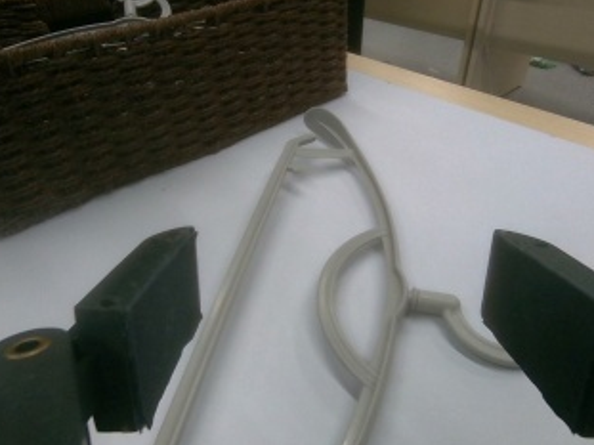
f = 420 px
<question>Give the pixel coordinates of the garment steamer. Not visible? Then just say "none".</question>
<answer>none</answer>
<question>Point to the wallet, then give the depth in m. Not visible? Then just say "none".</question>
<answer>none</answer>
